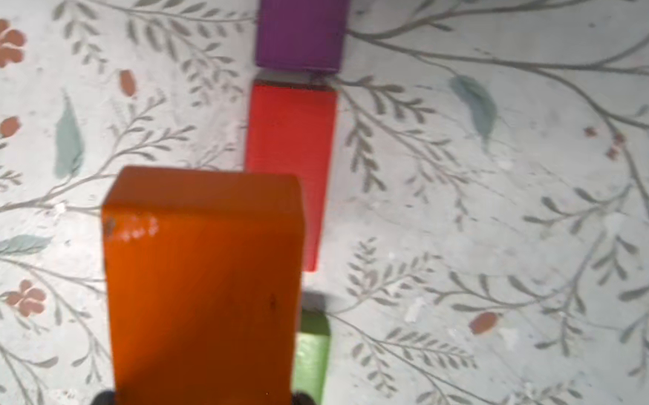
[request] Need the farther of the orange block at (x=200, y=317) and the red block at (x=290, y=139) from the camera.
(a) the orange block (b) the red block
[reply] (b)
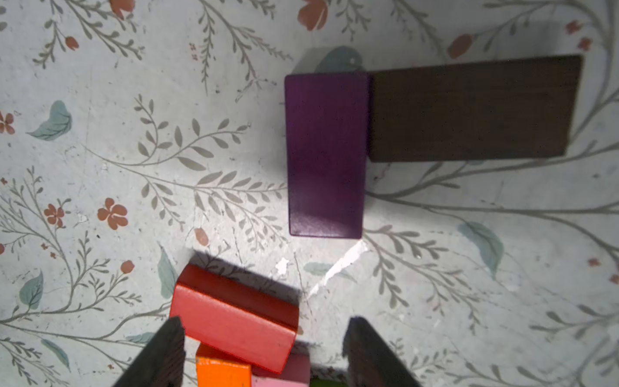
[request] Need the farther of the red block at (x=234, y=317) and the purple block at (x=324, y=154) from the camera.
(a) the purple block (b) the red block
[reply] (b)
